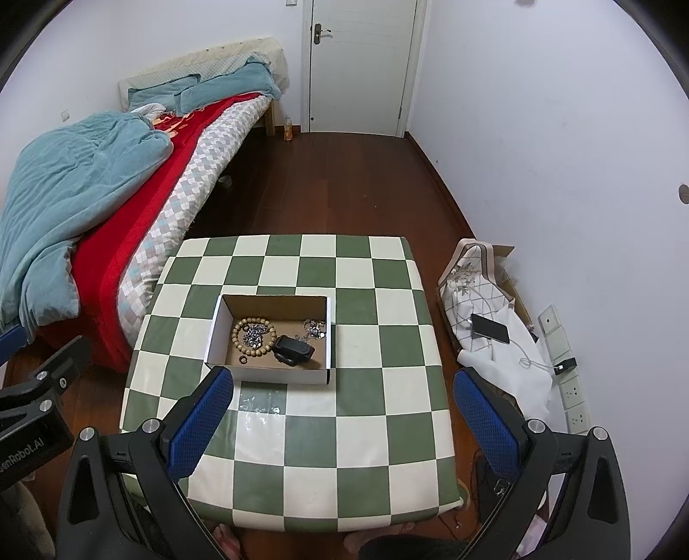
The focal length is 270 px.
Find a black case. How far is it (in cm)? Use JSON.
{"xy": [294, 350], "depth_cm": 37.4}
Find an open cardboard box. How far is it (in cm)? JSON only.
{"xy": [224, 320], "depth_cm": 40.9}
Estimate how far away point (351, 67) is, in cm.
156.4
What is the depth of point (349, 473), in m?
0.319
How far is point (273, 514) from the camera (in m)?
0.270
